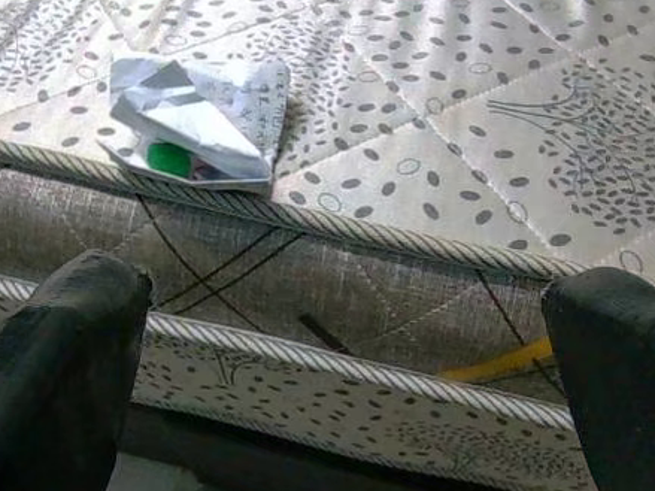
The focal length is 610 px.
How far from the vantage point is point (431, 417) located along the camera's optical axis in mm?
295

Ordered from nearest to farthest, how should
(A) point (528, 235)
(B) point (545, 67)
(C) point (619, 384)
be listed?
(C) point (619, 384), (A) point (528, 235), (B) point (545, 67)

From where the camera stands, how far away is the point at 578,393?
94mm

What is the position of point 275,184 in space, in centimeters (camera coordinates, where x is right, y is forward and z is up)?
(-2.3, 26.9, 2.7)

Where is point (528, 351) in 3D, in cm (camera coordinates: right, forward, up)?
(8.4, 25.6, -4.5)

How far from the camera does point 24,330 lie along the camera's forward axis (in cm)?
6.6

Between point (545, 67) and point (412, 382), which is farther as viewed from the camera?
point (545, 67)

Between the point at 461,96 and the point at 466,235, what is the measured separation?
8.6 centimetres

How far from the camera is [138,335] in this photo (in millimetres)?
93

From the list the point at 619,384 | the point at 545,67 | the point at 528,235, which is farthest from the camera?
the point at 545,67

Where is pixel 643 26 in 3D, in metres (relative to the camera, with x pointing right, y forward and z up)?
(0.175, 0.345, 0.121)

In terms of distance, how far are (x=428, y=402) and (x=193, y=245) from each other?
0.130 metres

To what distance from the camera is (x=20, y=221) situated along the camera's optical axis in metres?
0.277

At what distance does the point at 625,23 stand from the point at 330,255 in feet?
0.746

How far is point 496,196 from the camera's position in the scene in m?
0.268

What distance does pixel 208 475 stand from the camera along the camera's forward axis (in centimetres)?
56.3

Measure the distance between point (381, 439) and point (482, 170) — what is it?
16.4cm

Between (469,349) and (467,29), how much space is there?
0.180 m

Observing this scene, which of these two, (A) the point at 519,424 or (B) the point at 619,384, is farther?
(A) the point at 519,424

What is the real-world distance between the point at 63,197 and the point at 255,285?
97 millimetres

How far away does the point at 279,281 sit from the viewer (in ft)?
0.870

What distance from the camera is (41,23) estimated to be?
0.333m

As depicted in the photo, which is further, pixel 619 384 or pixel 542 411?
pixel 542 411
